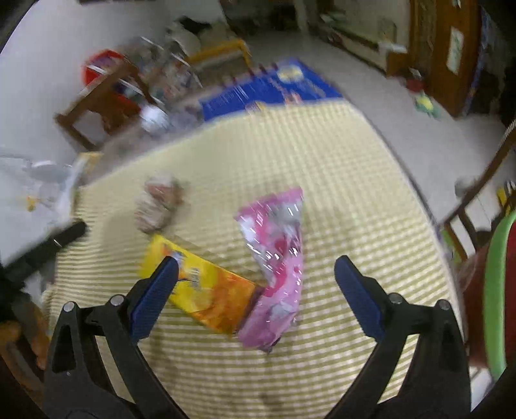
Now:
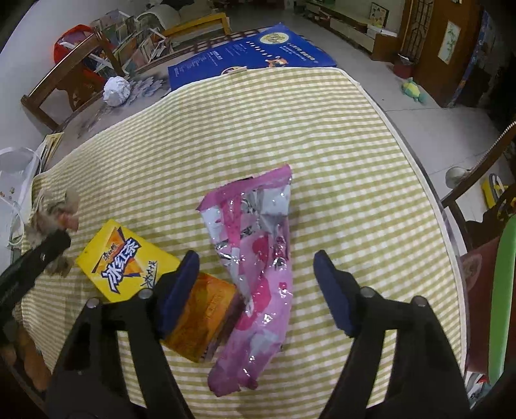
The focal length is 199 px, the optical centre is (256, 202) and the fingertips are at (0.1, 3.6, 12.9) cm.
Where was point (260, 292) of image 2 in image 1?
[279, 276]
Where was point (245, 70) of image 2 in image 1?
[267, 109]
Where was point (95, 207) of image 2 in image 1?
[142, 222]
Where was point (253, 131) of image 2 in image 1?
[275, 158]
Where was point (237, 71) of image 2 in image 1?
[261, 111]
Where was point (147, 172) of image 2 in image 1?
[188, 193]
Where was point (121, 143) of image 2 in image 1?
[163, 167]
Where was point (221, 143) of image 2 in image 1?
[250, 168]
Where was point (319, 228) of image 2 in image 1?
[325, 233]
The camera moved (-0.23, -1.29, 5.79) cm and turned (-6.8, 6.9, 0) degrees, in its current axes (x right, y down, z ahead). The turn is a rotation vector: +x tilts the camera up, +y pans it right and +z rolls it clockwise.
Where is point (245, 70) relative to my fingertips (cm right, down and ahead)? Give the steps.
Match in image 1: (267, 109)
Lens distortion: too large to triangulate
Depth by eye: about 23.1 cm
Right of the camera: about -1.6 cm
Down from the camera: about -18.2 cm
From the fingertips = (right, down, depth) - fingertips = (-1.6, -18.2, 23.1) - (0.1, 3.6, 12.9) = (-1.7, -21.8, 10.2) cm
Between the fingers? no
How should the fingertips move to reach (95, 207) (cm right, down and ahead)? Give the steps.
Match in image 1: (142, 222)
Lens distortion: too large to triangulate
Depth by eye: about 19.0 cm
Right of the camera: about -20.4 cm
Down from the camera: about 0.7 cm
From the fingertips = (right, down, depth) - fingertips = (-20.4, 0.7, 19.0) - (0.1, 3.6, 12.9) = (-20.5, -2.9, 6.1) cm
Between the fingers? no
